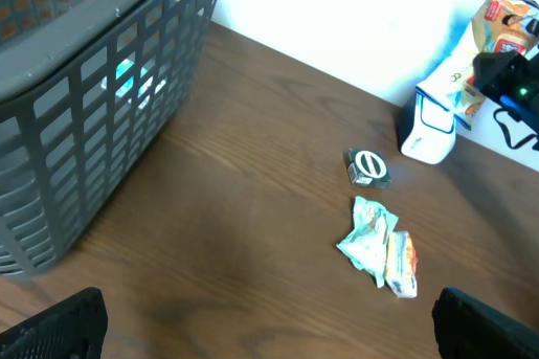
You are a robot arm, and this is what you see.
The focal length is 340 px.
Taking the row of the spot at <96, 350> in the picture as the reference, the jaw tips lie above it.
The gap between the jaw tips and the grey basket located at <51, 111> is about 16.0 cm.
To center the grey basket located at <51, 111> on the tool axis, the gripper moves 11.4 cm left and 3.0 cm up.
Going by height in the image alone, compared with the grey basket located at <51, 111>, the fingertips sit lower.
